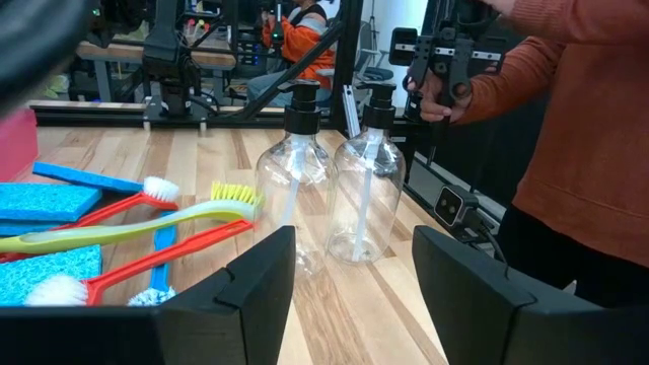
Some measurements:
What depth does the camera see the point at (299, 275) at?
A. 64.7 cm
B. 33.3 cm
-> B
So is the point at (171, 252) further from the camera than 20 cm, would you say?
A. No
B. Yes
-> B
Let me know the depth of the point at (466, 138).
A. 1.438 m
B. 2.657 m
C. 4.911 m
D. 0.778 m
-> B
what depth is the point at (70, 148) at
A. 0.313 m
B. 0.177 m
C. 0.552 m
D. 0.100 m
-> C
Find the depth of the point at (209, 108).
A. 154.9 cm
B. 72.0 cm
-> B
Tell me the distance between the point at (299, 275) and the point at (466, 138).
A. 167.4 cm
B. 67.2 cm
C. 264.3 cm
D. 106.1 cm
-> C
